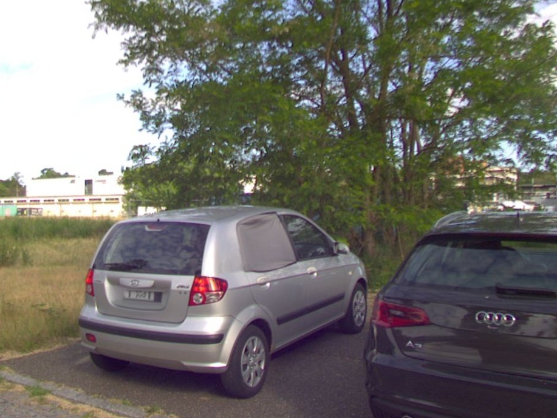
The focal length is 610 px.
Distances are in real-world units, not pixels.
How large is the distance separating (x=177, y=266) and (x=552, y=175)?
8627 millimetres

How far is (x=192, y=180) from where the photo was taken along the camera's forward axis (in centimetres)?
1012

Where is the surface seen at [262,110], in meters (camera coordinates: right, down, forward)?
(-0.27, -1.49, 9.58)

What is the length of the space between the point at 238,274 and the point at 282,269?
0.65 metres

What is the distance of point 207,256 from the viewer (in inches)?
214

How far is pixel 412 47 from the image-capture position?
870cm

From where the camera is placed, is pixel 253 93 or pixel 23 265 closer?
pixel 253 93

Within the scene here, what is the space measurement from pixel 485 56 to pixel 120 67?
19.7 feet

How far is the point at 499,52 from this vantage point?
34.5ft

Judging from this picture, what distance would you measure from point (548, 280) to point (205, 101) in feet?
18.8

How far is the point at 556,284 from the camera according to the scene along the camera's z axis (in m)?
3.51

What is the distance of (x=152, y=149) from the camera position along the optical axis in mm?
11141

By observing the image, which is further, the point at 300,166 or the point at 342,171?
the point at 300,166

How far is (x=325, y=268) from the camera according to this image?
618cm

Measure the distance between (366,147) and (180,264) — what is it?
492 centimetres

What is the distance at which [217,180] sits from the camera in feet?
32.7

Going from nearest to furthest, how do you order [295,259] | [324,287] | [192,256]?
[192,256]
[295,259]
[324,287]

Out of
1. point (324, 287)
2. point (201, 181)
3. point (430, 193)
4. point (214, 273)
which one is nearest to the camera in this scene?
point (214, 273)

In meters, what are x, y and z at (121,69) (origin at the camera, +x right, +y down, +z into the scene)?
(-2.35, -2.04, 8.83)

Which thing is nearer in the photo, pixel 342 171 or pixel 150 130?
pixel 342 171

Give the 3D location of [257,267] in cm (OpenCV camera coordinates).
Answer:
(-19, 46, 498)

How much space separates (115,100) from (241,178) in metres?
4.56

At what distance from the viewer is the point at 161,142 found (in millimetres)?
10615
